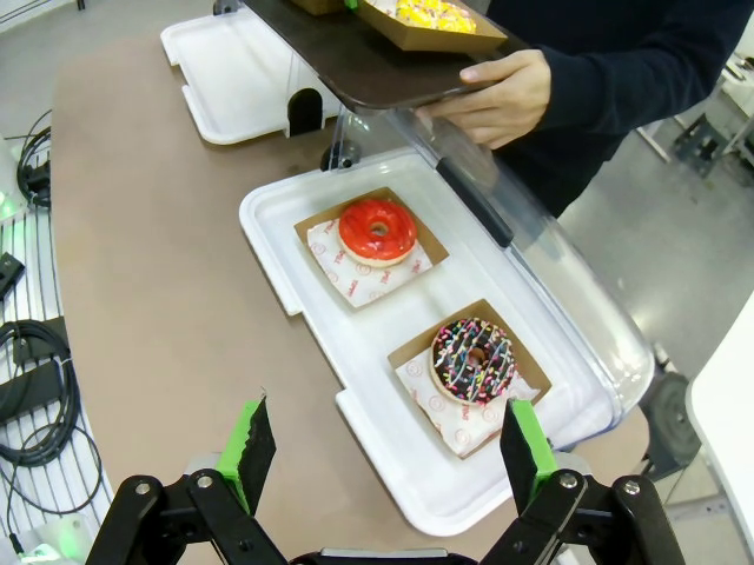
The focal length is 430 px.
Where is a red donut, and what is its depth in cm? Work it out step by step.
Pixel: (378, 228)
Endpoints: (338, 233), (416, 233)
Size in pixels = 416 - 338 = 78 px
Actual size ≈ 9.3 cm
Distance = focal length · actual size / size in pixels = 430 · 9.3 / 78 = 51.3 cm
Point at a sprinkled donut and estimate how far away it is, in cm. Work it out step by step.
Pixel: (473, 367)
Endpoints: (473, 318), (473, 404)
Size in pixels = 404 - 318 = 86 px
Actual size ≈ 9.2 cm
Distance = focal length · actual size / size in pixels = 430 · 9.2 / 86 = 46.0 cm
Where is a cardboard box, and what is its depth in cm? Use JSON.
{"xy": [409, 38], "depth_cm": 35.5}
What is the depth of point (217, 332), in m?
0.444
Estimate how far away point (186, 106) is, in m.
0.620
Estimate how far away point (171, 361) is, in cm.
41.8
